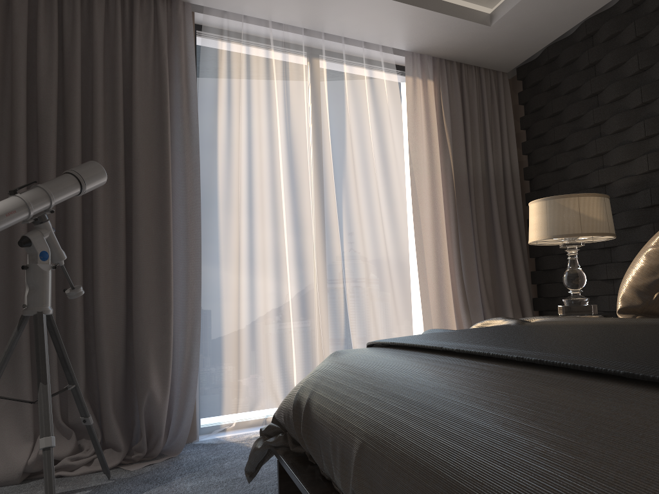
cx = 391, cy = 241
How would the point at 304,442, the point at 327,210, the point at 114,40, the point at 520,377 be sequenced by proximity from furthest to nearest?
1. the point at 327,210
2. the point at 114,40
3. the point at 304,442
4. the point at 520,377

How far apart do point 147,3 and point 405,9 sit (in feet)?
4.88

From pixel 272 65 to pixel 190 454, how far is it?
2274mm

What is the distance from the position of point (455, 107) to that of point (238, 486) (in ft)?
9.79

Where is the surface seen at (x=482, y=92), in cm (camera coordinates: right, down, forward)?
(71, -115, 440)

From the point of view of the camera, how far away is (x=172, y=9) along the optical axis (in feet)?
10.7

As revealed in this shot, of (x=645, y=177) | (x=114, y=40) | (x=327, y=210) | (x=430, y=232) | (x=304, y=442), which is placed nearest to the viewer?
(x=304, y=442)

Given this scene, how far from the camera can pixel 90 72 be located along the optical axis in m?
3.01

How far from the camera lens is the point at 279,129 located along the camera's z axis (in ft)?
11.5

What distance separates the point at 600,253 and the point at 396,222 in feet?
4.42

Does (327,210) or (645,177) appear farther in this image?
(327,210)

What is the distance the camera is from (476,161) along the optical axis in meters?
4.28

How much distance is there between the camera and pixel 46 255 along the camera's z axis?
2.24 metres

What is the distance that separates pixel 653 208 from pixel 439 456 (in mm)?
2795

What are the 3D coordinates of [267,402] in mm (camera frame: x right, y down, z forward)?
(-728, 942, 3310)

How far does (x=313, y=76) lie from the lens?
12.1 feet

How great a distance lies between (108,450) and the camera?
8.87 feet

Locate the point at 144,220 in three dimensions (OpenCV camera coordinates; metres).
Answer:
(-1.29, -0.11, 2.94)

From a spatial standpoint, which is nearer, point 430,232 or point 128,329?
point 128,329

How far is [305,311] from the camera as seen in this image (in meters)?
3.47

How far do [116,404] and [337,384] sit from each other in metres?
1.75

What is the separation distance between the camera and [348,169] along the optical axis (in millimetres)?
3727

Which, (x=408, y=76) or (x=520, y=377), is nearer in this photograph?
(x=520, y=377)
